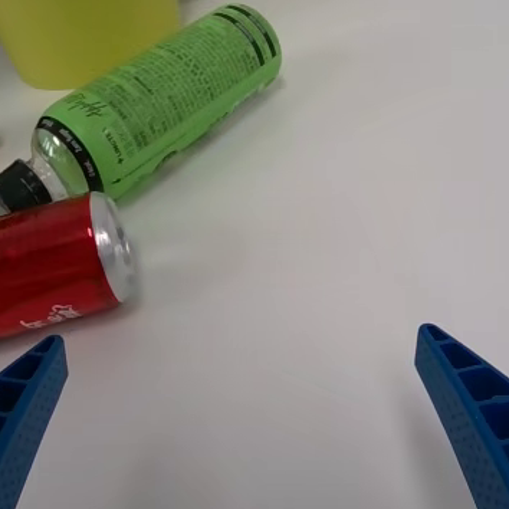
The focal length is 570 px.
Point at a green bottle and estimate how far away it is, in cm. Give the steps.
Location: (115, 131)
Endpoints: (106, 74), (160, 164)
Span in the image = sqrt((160 - 106)^2 + (164 - 74)^2) = 105 px
Physical span: about 5.9 cm
Depth = focal length * physical span / span in the image = 570 * 5.9 / 105 = 32.0 cm
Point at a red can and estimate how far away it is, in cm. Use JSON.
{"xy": [82, 256], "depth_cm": 22.6}
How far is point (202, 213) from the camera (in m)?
0.31
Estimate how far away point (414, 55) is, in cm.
41.7
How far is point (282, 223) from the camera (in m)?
0.29
